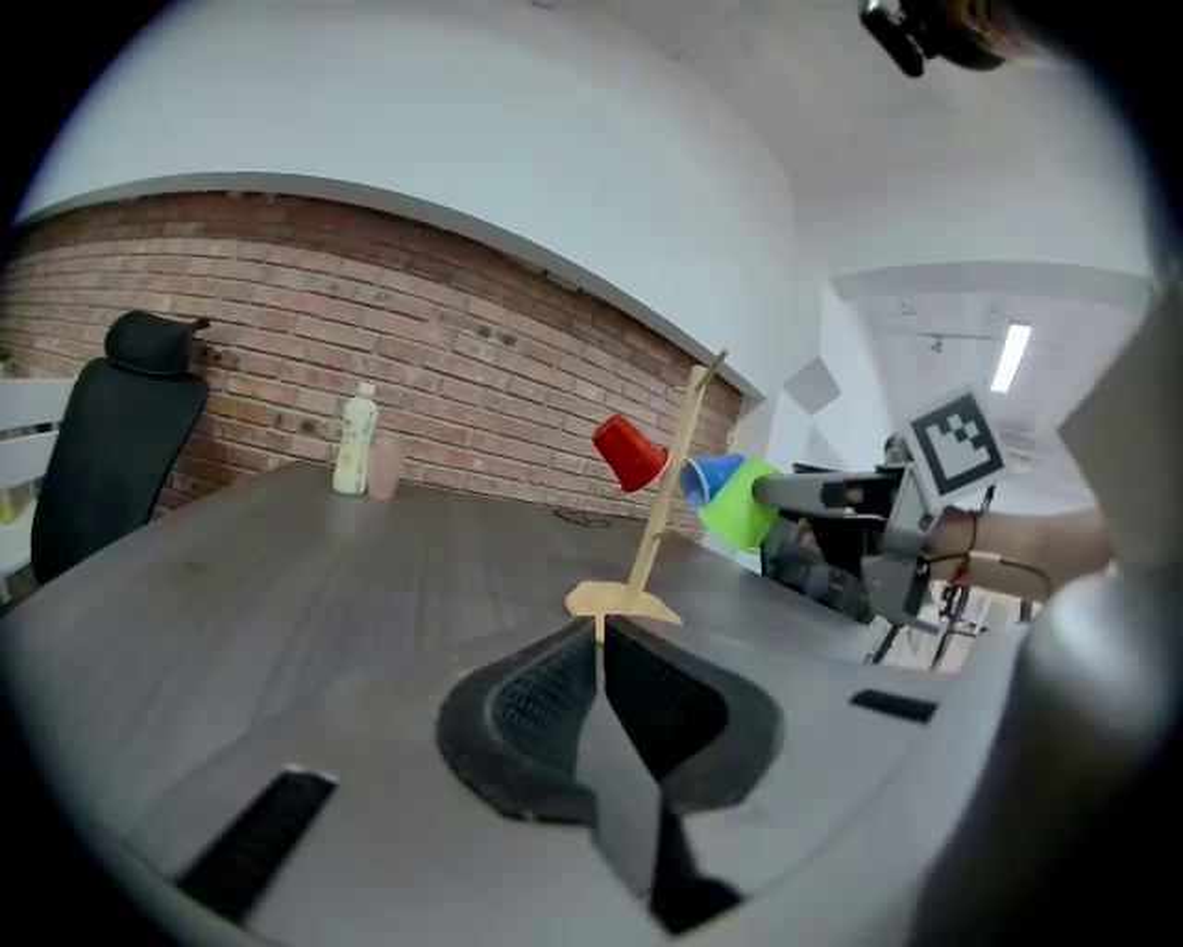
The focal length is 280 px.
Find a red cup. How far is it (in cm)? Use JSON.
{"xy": [634, 459], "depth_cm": 30.9}
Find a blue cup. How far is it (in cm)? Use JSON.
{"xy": [705, 478], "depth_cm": 30.7}
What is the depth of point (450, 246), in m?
0.591
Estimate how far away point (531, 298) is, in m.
0.729
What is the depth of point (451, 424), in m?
0.699
